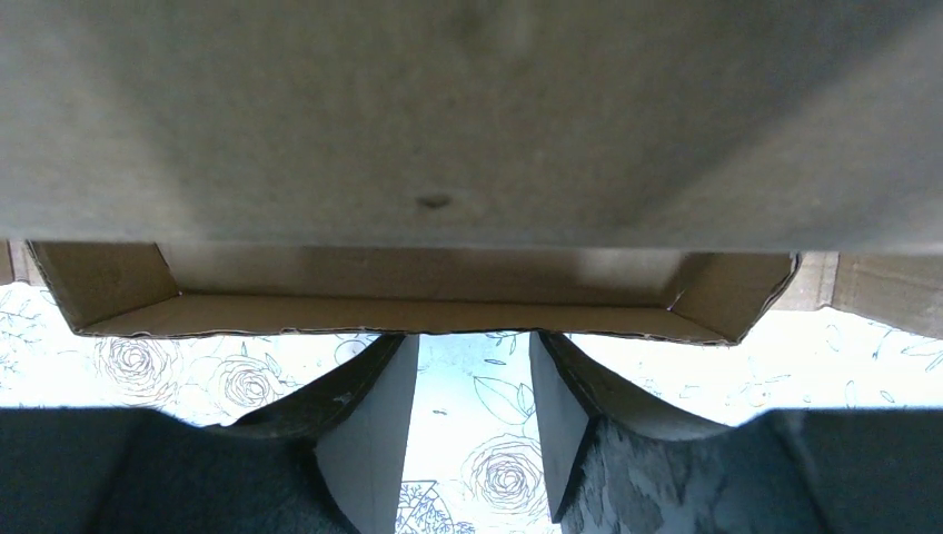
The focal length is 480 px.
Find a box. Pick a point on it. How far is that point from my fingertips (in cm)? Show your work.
Where the fingertips would meet: pixel (473, 332), depth ≈ 14.9 cm
Box: pixel (161, 289), depth ≈ 16.2 cm
Ahead = object depth - fingertip depth = 16.2 - 14.9 = 1.3 cm
Right of the fingertips ≈ -10.6 cm
Down from the fingertips ≈ -1.3 cm
Distance = √(ahead² + right² + down²) = √(1.3² + (-10.6)² + (-1.3)²) = 10.8 cm
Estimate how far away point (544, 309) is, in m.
0.17
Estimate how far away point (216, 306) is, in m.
0.16
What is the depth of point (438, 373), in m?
0.18
